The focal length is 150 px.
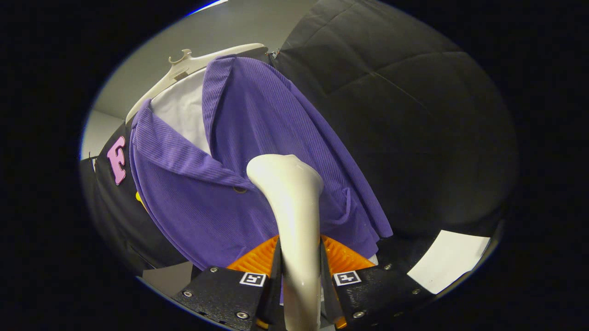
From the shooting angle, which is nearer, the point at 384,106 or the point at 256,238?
the point at 256,238

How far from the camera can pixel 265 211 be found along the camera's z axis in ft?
0.576

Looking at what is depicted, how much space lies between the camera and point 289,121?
168 millimetres

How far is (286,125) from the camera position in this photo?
0.169 meters

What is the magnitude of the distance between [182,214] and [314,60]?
0.892 meters

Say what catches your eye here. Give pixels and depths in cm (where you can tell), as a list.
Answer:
- garment steamer [294,207]: 11.7 cm
- purple ribbed shirt [257,151]: 17.3 cm
- white sheet [449,262]
- pale hanger [193,64]
- black cloth wall [414,115]: 38.9 cm
- button [239,189]: 16.9 cm

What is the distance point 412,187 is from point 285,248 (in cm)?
66.3

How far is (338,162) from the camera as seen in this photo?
0.607 ft

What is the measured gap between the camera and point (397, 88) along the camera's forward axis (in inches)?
14.83

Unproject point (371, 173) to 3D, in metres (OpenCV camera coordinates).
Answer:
(0.363, 0.009, 0.685)

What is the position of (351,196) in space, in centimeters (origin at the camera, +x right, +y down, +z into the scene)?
(7.0, 3.9, 18.8)

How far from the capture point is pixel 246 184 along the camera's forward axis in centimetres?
16.3

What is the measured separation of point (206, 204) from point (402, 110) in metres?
0.647

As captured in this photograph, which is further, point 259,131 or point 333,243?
point 259,131

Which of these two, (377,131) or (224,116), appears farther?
(377,131)

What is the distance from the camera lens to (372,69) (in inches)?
15.81

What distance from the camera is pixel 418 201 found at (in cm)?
51.7

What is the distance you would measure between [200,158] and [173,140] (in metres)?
0.057
